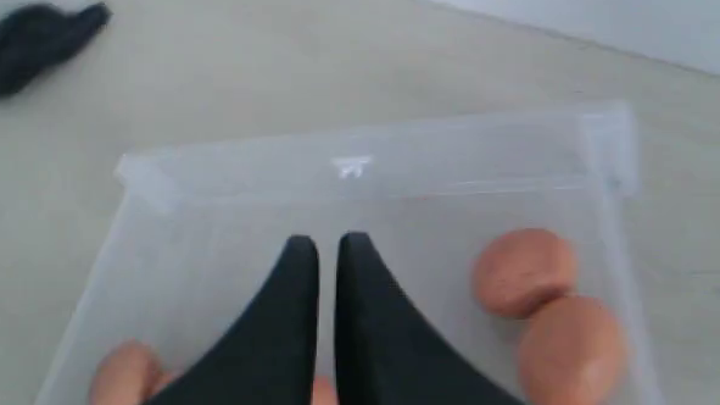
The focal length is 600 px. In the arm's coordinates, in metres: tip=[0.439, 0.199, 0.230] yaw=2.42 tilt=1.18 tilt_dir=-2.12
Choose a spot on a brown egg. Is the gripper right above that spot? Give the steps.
Brown egg: pixel (571, 354)
Spot straight below the gripper: below the image
Error right in the image ≈ 0.048 m
Error up in the image ≈ 0.054 m
Image right, in the arm's axes = (cos(yaw), sin(yaw)) = (cos(2.42), sin(2.42)) = (-0.751, 0.661)
Image up, in the arm's axes = (-sin(yaw), cos(yaw)) = (-0.661, -0.751)
Move = error right * image right + error up * image up = 0.048 * (-0.751, 0.661) + 0.054 * (-0.661, -0.751) = (-0.072, -0.009) m
New position = tip + move = (0.439, 0.199) + (-0.072, -0.009) = (0.367, 0.190) m
Length of the move = sqrt((-0.072)^2 + (-0.009)^2) = 0.073 m
Lined up (within 0.02 m)? 0.073 >= 0.02, so no
